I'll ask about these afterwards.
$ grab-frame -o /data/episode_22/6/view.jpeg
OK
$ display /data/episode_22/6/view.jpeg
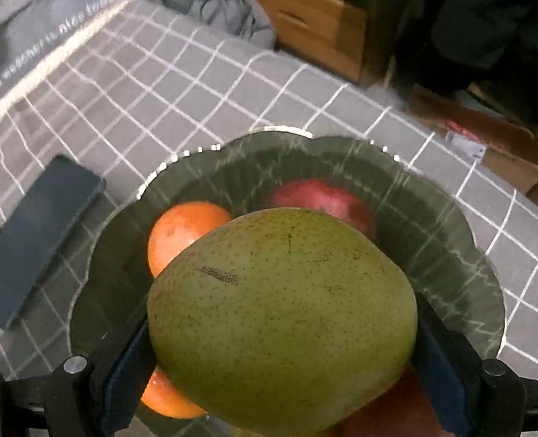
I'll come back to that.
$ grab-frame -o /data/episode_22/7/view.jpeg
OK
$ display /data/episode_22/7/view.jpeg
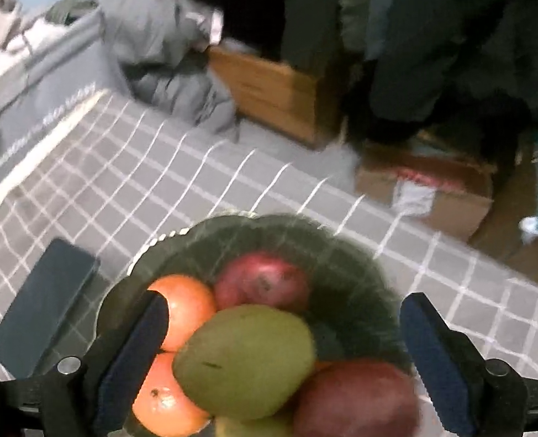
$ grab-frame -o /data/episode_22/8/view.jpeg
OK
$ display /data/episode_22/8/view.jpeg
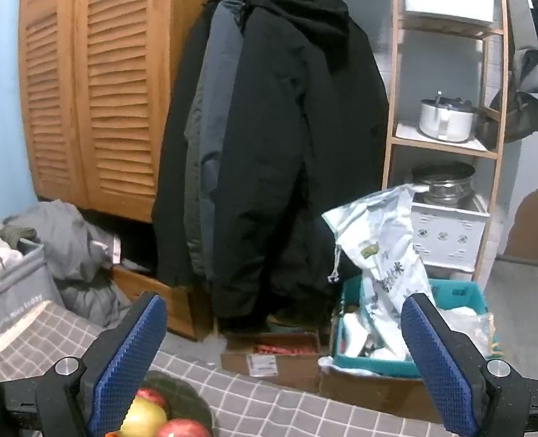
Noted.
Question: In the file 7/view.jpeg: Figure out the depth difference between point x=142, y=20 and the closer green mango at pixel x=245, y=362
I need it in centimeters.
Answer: Point x=142, y=20 is farther by 42.4 cm.

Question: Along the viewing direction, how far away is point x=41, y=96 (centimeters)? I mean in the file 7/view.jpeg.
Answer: About 38.9 cm from the camera.

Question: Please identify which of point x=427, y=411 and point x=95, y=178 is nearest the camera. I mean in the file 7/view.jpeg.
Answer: Point x=427, y=411, I think.

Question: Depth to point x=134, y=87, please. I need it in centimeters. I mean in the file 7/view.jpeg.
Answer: 70.0 cm from the camera.

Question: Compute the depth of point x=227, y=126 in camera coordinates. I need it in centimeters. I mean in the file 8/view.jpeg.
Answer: Estimated at 66.6 cm.

